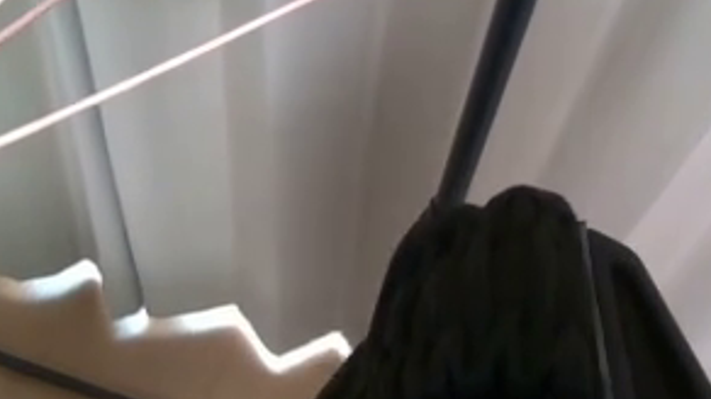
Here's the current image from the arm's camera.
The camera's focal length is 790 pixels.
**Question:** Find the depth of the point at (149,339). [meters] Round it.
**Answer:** 1.39 m

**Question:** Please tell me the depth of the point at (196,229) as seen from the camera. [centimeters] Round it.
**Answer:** 121 cm

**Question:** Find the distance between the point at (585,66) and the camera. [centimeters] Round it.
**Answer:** 79 cm

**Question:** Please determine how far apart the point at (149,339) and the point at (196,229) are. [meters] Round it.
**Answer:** 0.29 m

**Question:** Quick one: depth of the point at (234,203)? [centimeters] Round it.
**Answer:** 115 cm

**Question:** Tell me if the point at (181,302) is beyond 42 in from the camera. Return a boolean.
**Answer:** true

